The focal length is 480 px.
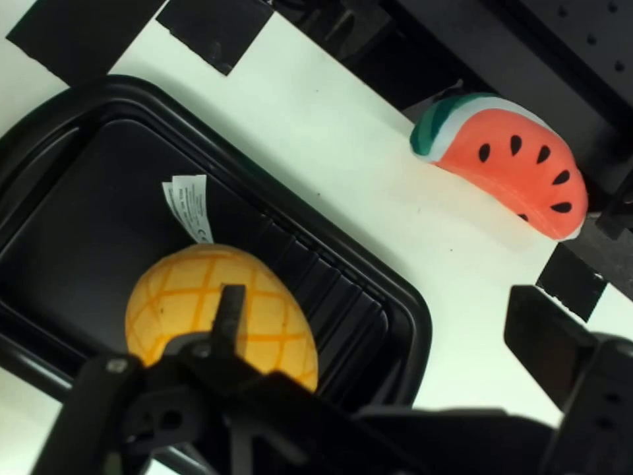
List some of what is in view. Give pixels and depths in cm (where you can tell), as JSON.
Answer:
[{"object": "pineapple", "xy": [174, 297]}, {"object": "watermelon plush", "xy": [507, 165], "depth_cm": 27.6}, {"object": "tray", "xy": [75, 218], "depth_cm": 25.2}]

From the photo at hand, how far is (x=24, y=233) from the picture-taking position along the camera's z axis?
9.67 inches

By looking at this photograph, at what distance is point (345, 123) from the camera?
29.6cm

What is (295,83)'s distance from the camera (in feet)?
0.94

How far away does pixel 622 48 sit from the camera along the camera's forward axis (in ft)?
1.02

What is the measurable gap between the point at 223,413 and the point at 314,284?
0.624 ft

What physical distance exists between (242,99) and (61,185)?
0.11 meters

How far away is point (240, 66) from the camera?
0.911ft

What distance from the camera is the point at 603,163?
0.32 metres

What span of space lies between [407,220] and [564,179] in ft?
0.30

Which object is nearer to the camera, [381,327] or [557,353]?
[557,353]

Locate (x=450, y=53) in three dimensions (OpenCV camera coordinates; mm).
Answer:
(78, -109, 294)

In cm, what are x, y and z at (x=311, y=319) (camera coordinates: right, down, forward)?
(-0.3, 4.9, 28.6)

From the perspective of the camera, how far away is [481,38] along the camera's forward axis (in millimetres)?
297

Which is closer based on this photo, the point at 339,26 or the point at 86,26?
the point at 86,26

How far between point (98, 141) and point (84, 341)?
0.357 feet

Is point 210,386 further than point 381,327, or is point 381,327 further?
point 381,327

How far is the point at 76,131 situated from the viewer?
0.24 m
